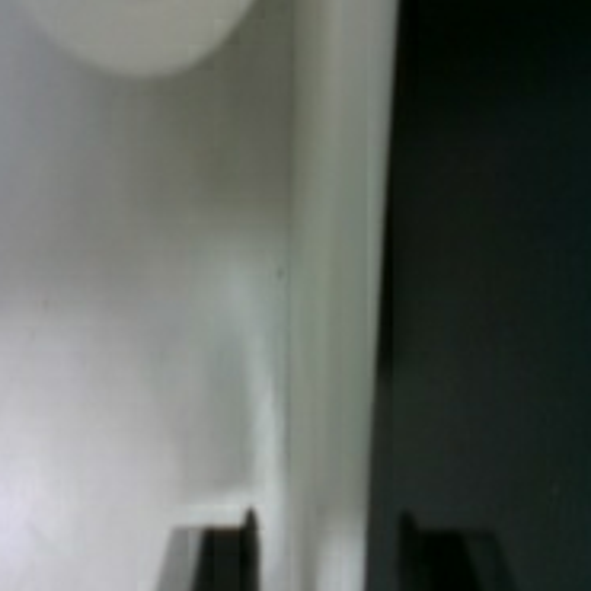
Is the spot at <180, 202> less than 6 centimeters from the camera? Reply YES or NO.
NO.
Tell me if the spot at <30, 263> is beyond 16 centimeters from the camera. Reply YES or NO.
NO.
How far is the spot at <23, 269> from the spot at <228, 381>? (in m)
0.034 meters.
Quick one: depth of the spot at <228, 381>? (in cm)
9.1 centimeters.
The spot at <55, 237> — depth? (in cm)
8.0 centimeters.
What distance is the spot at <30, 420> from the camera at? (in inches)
3.4 inches.
